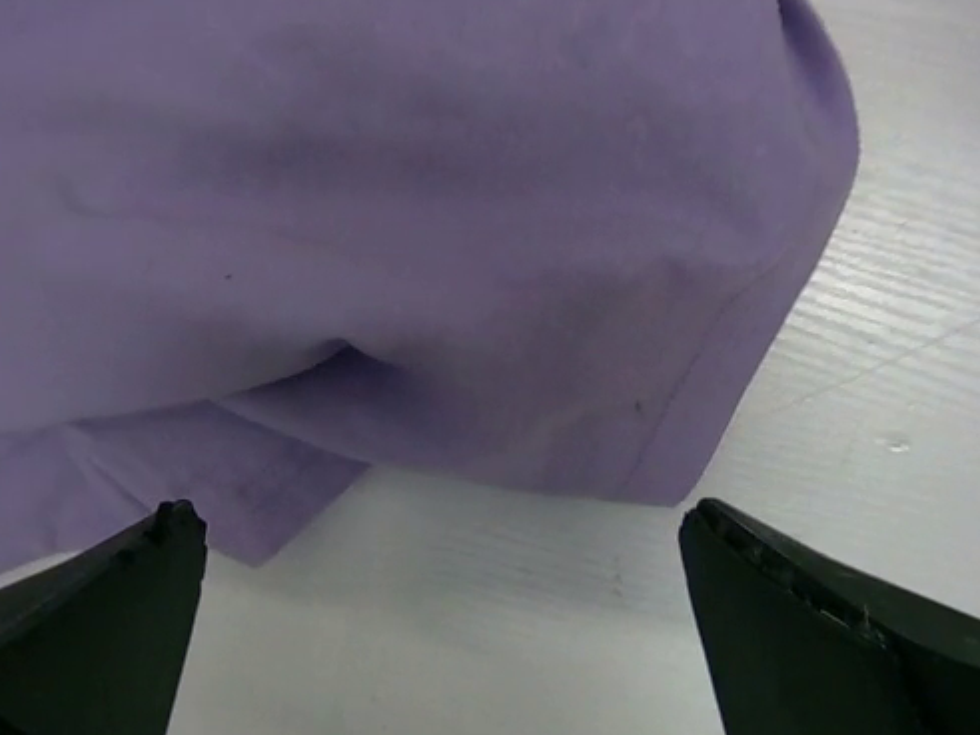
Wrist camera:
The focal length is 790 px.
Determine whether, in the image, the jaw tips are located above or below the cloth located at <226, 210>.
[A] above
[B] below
B
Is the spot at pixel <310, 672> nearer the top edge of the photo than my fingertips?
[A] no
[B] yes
A
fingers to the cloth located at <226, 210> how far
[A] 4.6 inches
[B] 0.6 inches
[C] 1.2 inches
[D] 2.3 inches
A
